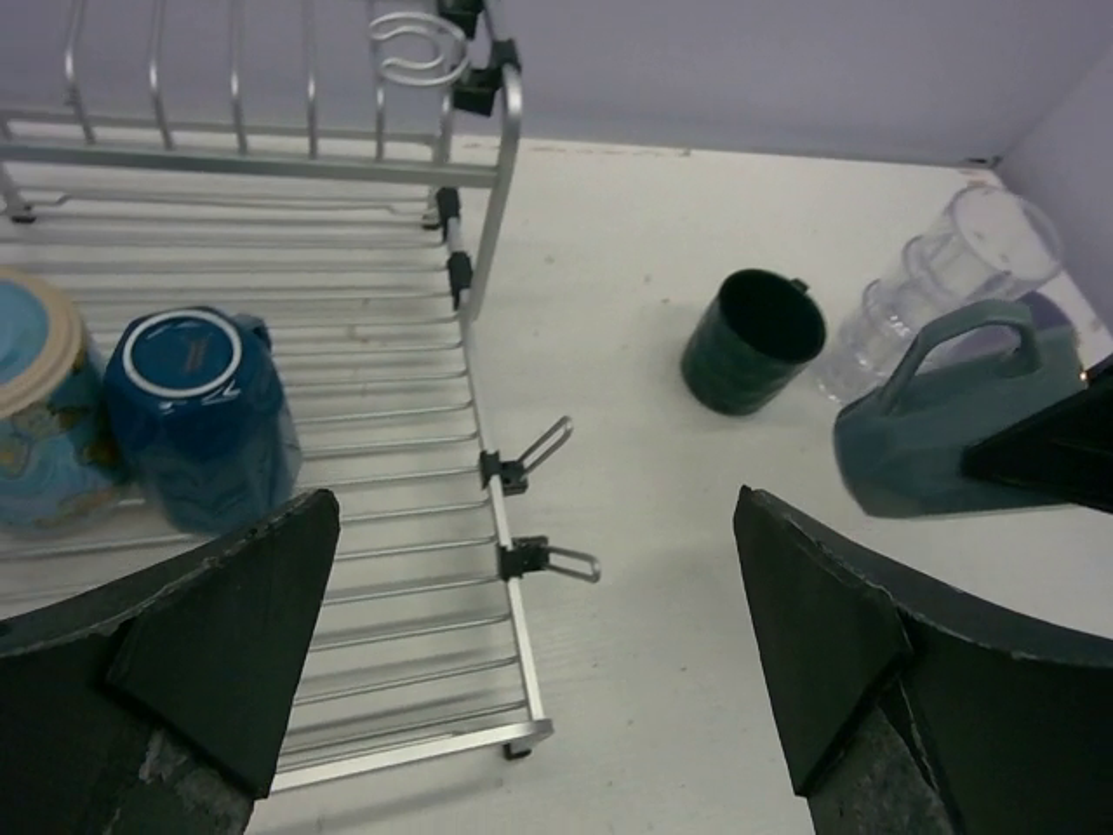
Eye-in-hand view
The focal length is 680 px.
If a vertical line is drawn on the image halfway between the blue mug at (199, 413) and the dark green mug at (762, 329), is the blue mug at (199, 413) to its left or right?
left
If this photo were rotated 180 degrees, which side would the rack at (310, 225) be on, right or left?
right
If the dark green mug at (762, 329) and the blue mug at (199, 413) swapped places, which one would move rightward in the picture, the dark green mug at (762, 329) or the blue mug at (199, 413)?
the blue mug
